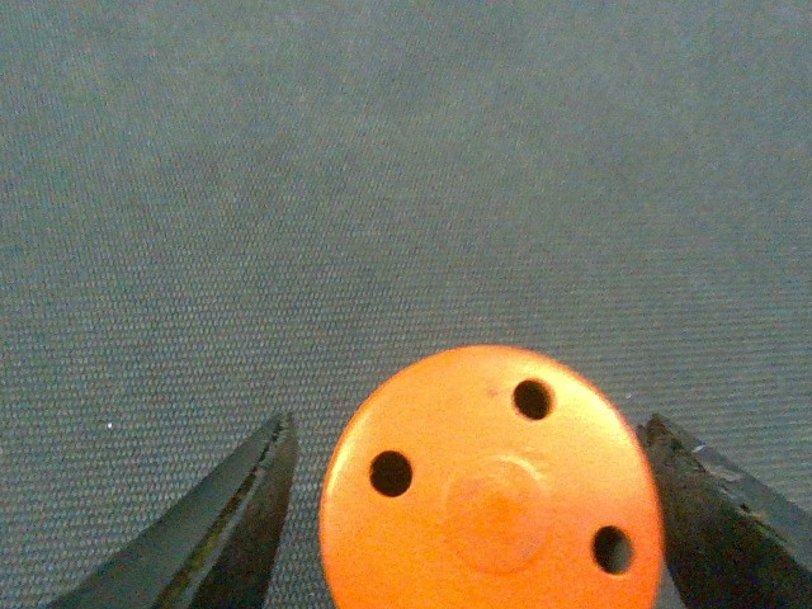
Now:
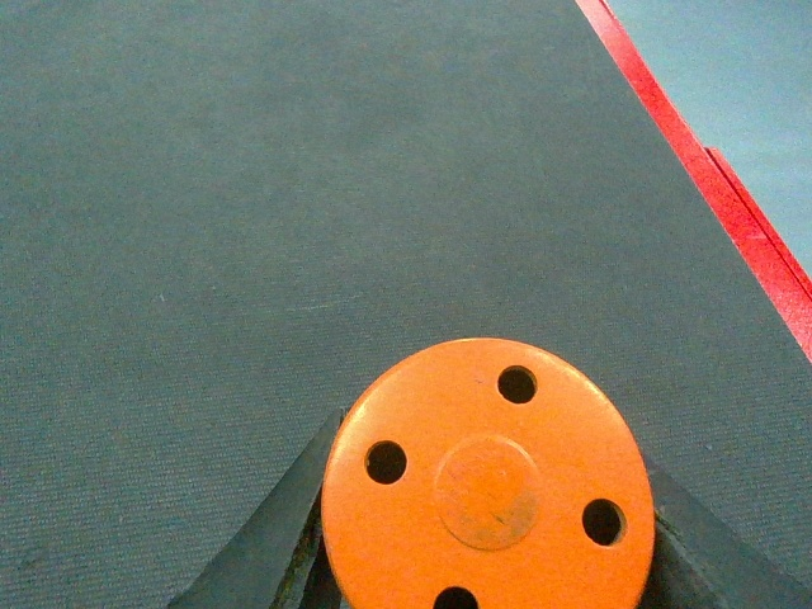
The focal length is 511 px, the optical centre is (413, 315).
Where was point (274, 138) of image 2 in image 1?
[242, 64]
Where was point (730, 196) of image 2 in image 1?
out of view
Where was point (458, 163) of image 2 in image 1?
[593, 138]
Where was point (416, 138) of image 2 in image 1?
[512, 80]
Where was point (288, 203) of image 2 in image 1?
[264, 217]
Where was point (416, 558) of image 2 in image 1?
moved
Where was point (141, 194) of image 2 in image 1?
out of view
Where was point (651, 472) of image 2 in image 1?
on the gripper
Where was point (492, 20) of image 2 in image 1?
out of view
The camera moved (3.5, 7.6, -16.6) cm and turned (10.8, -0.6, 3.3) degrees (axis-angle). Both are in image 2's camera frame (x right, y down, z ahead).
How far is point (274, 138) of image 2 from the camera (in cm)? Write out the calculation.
Match in image 1: (242, 64)
Lens distortion: small
Corrected for the turn = (242, 64) rotated by (-10.8, 0.6, -3.3) degrees = (249, 184)
Shift in y = 184 - 138 = 46 px
Pixels from centre = 184 - 315 = -131 px
Depth = (focal length * move down - pixels from centre * move ahead) / shift = (511 * 7.6 - (-131) * (-16.6)) / 46 = (3883.6 - 2174.6) / 46 = 1709 / 46 = 37.2 cm
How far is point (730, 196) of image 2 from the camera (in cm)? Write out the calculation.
Match in image 1: out of view, so can't triangulate
Depth: about 35.6 cm
